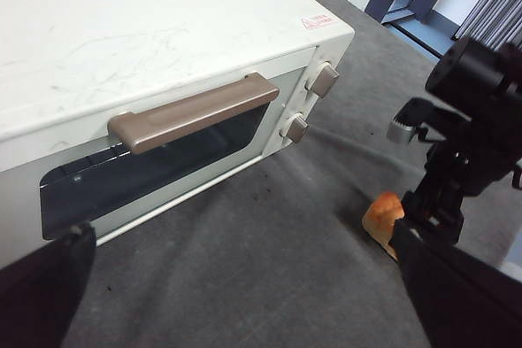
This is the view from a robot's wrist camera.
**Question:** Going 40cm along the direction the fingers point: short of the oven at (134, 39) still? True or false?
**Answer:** false

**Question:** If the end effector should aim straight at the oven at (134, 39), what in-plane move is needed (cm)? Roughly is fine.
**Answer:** left 8, then up 4

